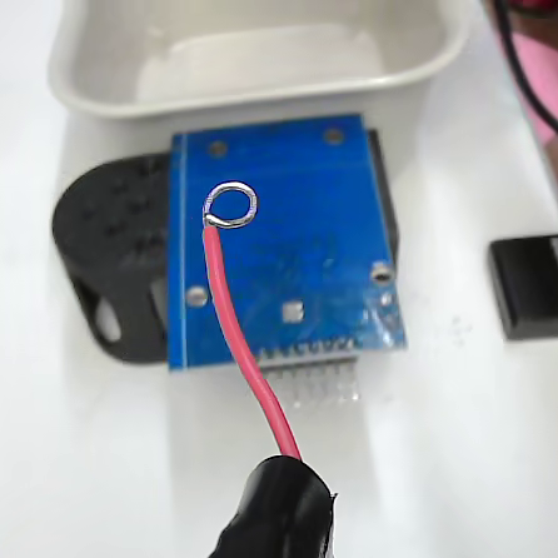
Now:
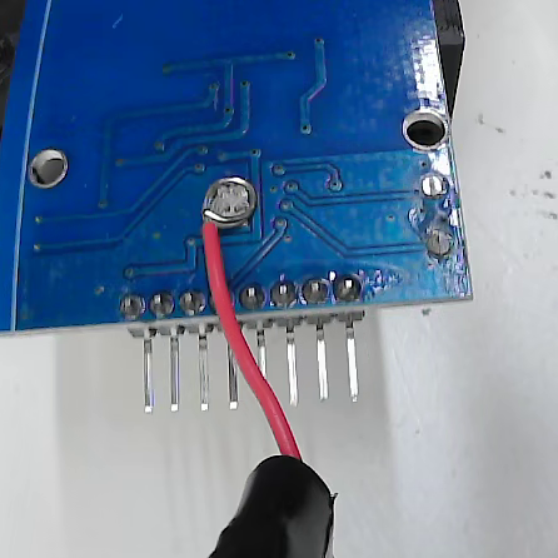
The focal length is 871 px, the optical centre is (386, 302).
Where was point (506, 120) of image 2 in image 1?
[430, 293]
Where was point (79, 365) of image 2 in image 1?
[187, 434]
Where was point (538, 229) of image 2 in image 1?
[452, 350]
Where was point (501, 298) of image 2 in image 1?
[432, 387]
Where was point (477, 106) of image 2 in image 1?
[413, 288]
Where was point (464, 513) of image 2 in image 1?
[419, 501]
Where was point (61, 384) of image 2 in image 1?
[177, 445]
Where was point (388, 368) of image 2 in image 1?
[370, 427]
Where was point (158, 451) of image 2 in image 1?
[239, 477]
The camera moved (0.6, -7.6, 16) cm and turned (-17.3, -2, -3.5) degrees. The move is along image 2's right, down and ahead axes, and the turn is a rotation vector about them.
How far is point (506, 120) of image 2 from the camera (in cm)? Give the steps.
Match in image 1: (430, 293)
Lens distortion: too large to triangulate
Estimated depth ~ 23.9 cm
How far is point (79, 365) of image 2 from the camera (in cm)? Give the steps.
Match in image 1: (187, 434)
Lens distortion: too large to triangulate
Estimated depth ~ 21.3 cm
